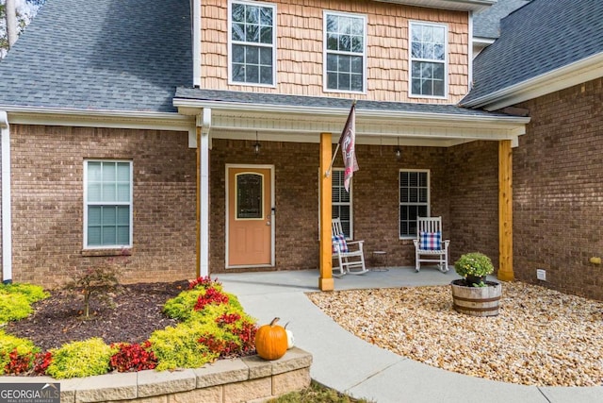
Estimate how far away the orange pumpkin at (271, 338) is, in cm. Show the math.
Endpoints: (276, 316), (275, 360)
Physical size ~ 34.6 cm
Size in pixels = sqrt((276 - 275)**2 + (360 - 316)**2) = 44 px
Focal length ~ 410 px
Depth = focal length * physical size / size in pixels = 410 * 34.6 / 44 = 322.4 cm
